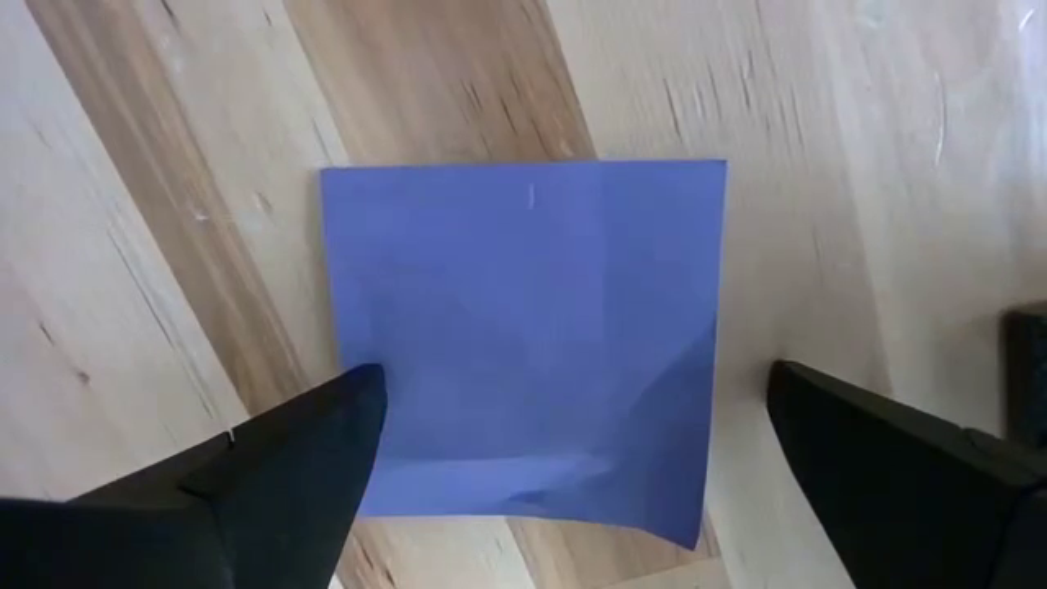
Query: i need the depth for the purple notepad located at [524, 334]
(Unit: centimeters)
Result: approximately 10 cm
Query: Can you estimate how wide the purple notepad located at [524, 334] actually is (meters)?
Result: approximately 0.07 m
